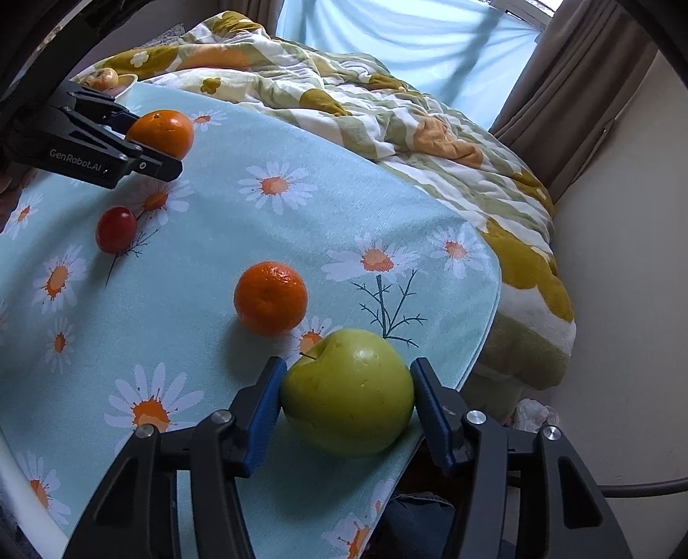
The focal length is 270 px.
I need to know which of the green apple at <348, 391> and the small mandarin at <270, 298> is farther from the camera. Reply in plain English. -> From the camera's viewpoint, the farther of the green apple at <348, 391> and the small mandarin at <270, 298> is the small mandarin.
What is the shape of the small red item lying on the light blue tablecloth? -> Round, slightly oval
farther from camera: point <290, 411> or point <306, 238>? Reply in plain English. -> Between point <306, 238> and point <290, 411>, the one that lies farther from the camera is point <306, 238>.
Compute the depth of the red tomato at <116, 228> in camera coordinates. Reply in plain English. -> The red tomato at <116, 228> is at a depth of 12.6 cm.
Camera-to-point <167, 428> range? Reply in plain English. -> The range from the camera to point <167, 428> is 10.2 cm.
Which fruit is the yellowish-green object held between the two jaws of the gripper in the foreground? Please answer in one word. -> Apple
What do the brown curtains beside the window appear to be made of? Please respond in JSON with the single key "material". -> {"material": "fabric"}
